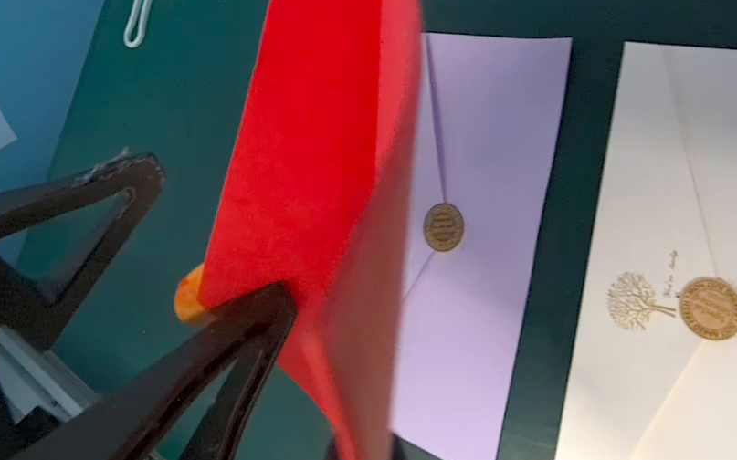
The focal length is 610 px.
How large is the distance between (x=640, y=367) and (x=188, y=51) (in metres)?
0.409

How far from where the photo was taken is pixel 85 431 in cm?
14.6

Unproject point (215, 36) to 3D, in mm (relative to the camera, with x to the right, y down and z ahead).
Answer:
(-131, -155, 499)

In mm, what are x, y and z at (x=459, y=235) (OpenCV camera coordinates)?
(52, 0, 360)

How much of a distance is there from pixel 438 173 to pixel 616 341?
12.6 cm

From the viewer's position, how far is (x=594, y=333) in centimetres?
31.6

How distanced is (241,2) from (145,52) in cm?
12.3

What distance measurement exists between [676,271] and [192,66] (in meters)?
0.392

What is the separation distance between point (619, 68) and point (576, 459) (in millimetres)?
182

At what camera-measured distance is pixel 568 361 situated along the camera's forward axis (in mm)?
323

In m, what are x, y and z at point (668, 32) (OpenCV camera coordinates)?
(0.153, -0.096, 0.310)

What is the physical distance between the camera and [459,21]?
0.375 metres

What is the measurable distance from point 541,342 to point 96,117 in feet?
1.505

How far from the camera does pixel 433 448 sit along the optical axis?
35.6 cm

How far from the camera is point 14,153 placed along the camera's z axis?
2.023ft

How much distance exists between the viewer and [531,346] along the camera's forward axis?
33.4cm

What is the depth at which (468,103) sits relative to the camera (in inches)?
14.39

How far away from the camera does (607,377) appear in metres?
0.311
